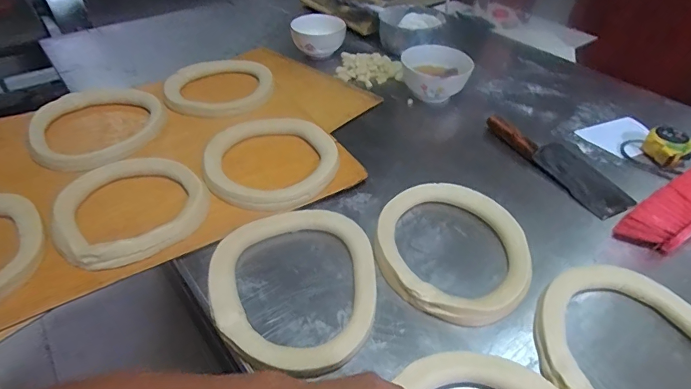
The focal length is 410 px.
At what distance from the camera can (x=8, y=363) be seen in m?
0.48

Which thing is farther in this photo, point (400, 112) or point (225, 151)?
point (400, 112)

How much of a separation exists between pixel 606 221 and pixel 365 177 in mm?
389

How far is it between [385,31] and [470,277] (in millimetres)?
745

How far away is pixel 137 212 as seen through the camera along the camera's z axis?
626 mm

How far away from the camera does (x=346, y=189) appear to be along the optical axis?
2.238 feet

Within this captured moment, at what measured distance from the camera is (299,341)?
0.48m

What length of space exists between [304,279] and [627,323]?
414mm

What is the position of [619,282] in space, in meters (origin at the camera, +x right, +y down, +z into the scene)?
(0.358, 0.115, 0.536)

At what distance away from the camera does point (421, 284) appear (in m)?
0.52

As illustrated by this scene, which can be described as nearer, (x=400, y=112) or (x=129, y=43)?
(x=400, y=112)

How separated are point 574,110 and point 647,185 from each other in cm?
24.8

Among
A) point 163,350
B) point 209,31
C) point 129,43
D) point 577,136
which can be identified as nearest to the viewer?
point 163,350

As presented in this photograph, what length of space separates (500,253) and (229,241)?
0.38 meters

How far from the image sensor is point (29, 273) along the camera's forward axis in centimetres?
53.3

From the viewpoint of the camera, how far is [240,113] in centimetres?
85.4

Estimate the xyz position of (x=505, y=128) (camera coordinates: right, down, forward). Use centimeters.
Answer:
(31.2, -12.8, 80.1)

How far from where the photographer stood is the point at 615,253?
24.19 inches

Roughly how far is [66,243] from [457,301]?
0.53 meters

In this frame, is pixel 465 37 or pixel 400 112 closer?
pixel 400 112

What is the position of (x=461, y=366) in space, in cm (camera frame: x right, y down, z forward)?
(12.4, 18.4, 44.0)

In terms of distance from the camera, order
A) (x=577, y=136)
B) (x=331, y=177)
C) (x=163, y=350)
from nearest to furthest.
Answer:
(x=163, y=350), (x=331, y=177), (x=577, y=136)

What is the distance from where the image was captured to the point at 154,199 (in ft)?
2.11
